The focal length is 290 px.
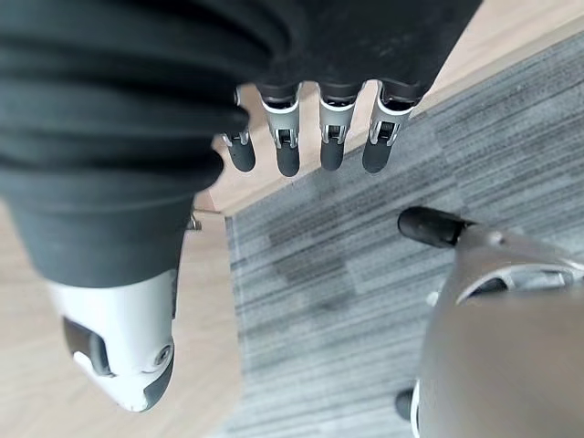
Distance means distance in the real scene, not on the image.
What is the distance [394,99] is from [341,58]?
67 mm

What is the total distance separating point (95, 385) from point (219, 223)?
0.38 meters

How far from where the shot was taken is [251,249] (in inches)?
27.57

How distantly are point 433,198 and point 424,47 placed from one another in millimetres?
568

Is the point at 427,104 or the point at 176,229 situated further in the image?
the point at 427,104

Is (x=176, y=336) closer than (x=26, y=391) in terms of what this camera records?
No

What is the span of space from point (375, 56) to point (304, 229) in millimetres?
591

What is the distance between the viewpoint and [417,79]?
3.11 inches

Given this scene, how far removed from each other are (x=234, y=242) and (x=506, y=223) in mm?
561

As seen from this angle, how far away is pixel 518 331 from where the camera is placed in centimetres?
17.0

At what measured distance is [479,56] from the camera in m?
0.48

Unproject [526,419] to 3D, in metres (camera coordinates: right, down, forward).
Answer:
(0.111, 0.083, 0.127)

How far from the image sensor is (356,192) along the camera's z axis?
61.1cm

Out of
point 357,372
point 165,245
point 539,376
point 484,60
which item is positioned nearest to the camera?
point 165,245

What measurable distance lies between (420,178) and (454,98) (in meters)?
0.16

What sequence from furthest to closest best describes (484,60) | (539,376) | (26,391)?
1. (484,60)
2. (26,391)
3. (539,376)

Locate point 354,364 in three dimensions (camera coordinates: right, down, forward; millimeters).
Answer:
(165, 282, 624)

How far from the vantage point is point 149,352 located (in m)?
0.07

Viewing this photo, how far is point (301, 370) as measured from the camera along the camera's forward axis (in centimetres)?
66.6

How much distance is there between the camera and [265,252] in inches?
27.05

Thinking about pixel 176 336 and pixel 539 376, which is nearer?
pixel 539 376

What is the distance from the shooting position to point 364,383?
2.026 feet

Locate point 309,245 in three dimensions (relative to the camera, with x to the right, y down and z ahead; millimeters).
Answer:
(72, 25, 650)
